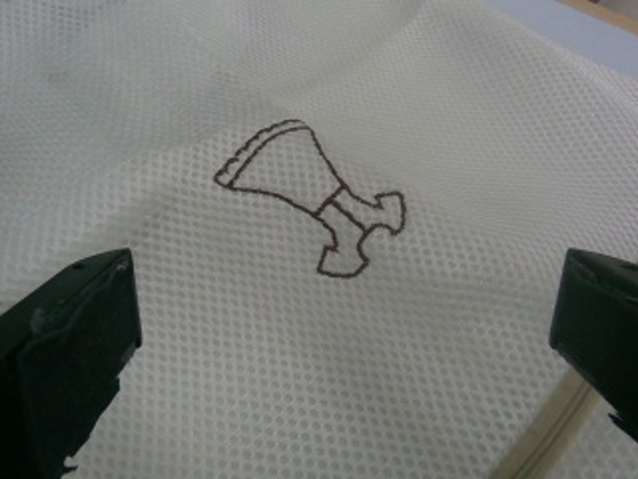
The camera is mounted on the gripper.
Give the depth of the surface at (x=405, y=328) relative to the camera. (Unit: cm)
16.0 cm or so.

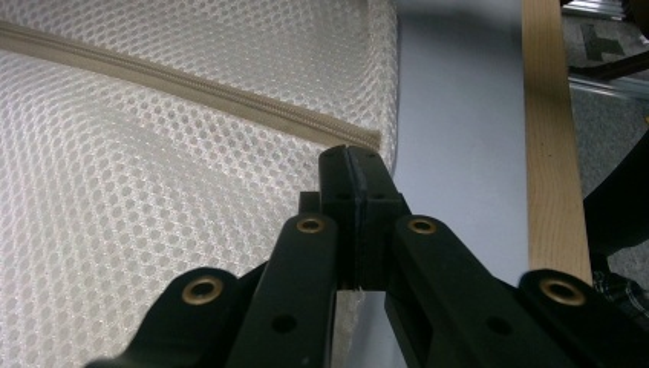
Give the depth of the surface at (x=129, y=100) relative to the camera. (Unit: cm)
11.8 cm or so.

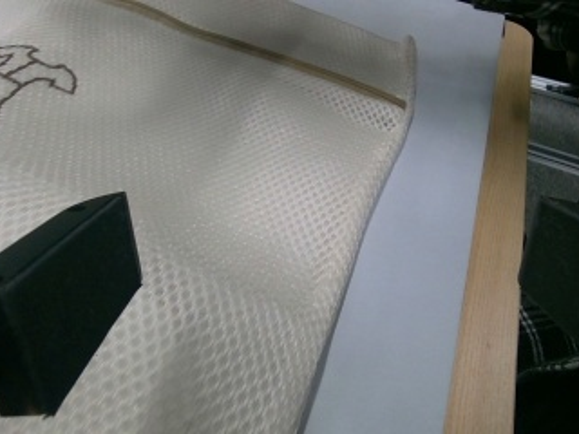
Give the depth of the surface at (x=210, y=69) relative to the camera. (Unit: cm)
24.1 cm or so.

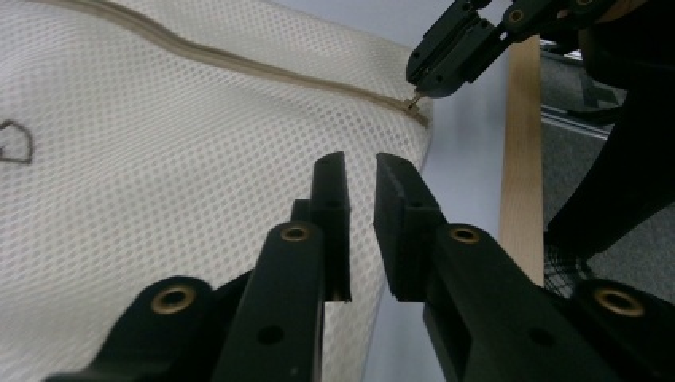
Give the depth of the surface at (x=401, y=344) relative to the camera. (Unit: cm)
13.6 cm or so.

